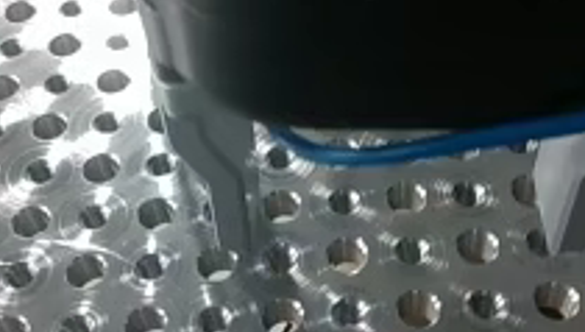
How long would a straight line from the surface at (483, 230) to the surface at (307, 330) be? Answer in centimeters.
4.5
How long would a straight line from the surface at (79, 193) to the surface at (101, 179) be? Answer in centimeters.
0.6
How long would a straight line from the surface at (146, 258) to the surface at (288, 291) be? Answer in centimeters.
3.3
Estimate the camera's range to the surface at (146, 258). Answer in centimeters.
18.7
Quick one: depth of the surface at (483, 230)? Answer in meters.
0.183
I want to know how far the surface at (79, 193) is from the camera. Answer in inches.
7.9
